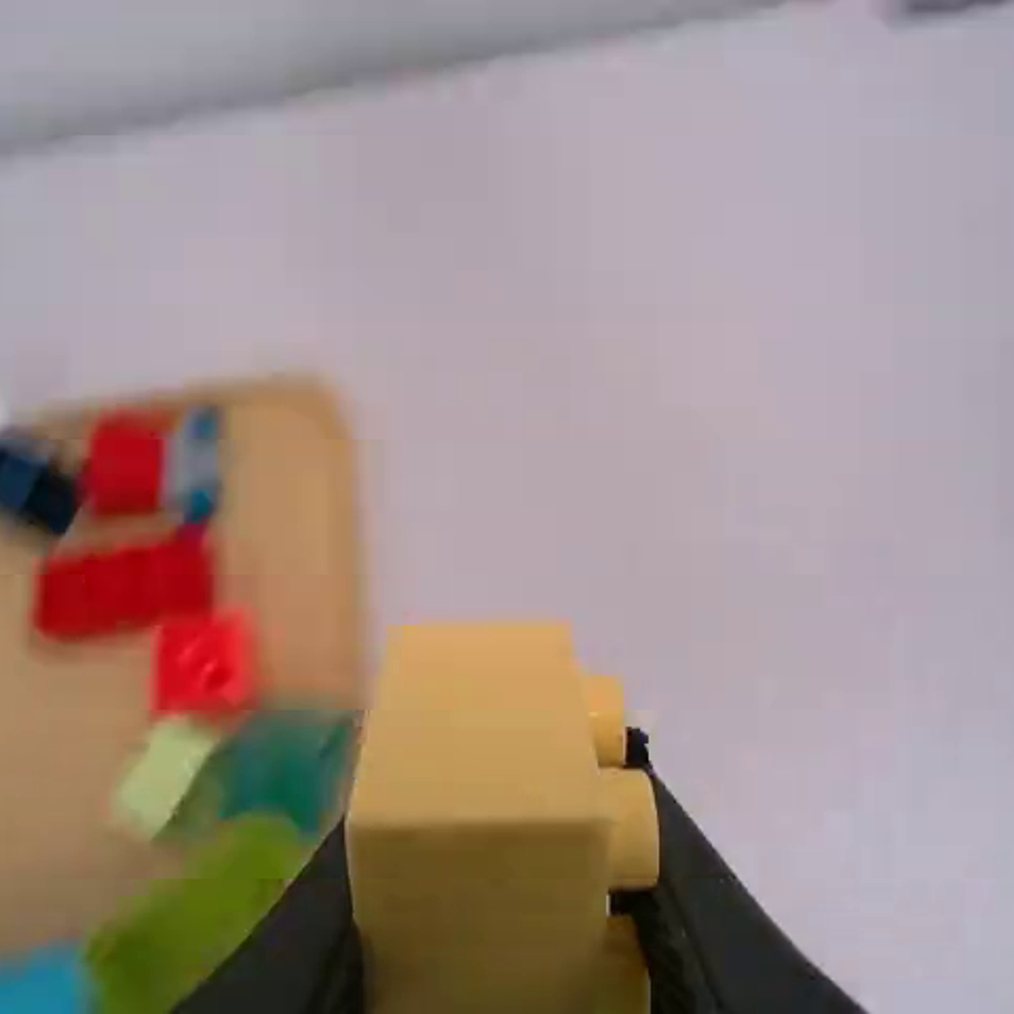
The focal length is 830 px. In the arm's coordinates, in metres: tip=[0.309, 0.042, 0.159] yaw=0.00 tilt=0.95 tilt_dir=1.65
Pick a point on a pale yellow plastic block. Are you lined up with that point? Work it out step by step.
Pale yellow plastic block: pixel (476, 818)
Where the gripper would land if lowered vertically: (510, 814)
Offset right in the image: about 0.001 m
Offset up in the image: about -0.006 m
Image right, in the arm's axes = (cos(yaw), sin(yaw)) = (cos(0.00), sin(0.00)) = (1.000, 0.000)
Image up, in the arm's axes = (-sin(yaw), cos(yaw)) = (0.000, 1.000)
Move = offset right * image right + offset up * image up = 0.001 * (1.000, 0.000) + (-0.006) * (0.000, 1.000) = (0.001, -0.006) m
Target = tip + move = (0.309, 0.042) + (0.001, -0.006) = (0.310, 0.036) m
Distance to move = sqrt(0.001^2 + (-0.006)^2) = 0.006 m
Lined up (within 0.02 m)? 0.006 < 0.02, so yes
